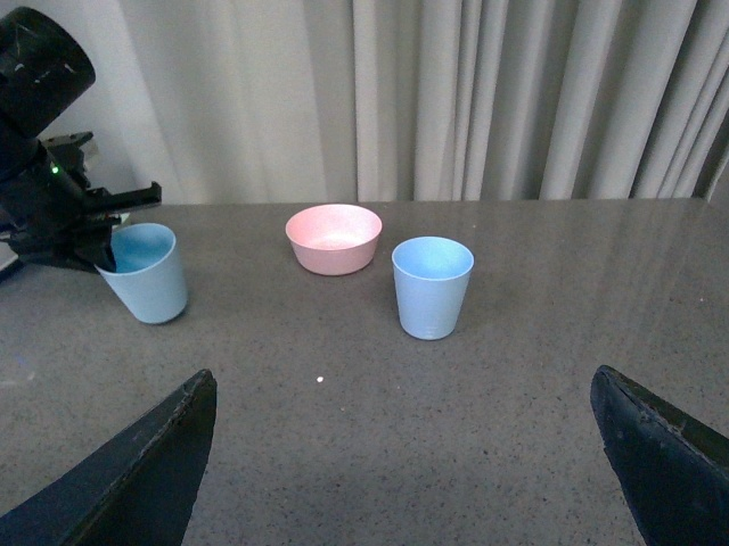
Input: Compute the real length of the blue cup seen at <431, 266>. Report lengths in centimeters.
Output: Roughly 10cm at its longest.
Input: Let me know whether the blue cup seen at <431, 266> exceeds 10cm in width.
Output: No
